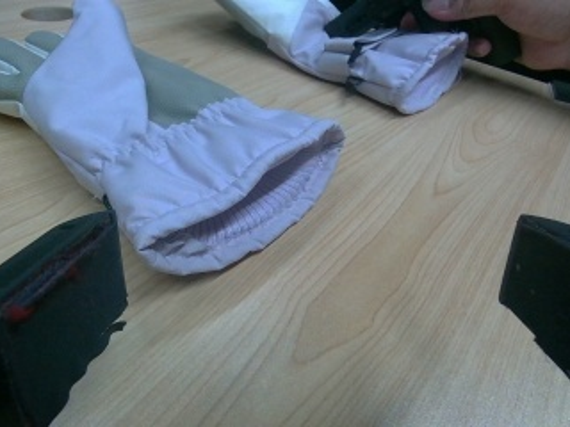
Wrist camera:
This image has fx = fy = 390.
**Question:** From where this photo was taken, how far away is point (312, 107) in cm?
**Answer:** Seen from the camera, point (312, 107) lies at a depth of 27.4cm.

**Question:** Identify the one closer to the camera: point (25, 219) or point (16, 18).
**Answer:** Of point (16, 18) and point (25, 219), the one nearer the lens is point (25, 219).

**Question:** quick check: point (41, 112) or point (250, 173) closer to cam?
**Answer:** Of point (41, 112) and point (250, 173), the lower depth value goes to point (250, 173).

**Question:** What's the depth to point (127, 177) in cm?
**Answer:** The camera sees point (127, 177) at a depth of 15.1cm.

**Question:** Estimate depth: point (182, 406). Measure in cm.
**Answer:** The photo places point (182, 406) at a depth of 11.6cm.

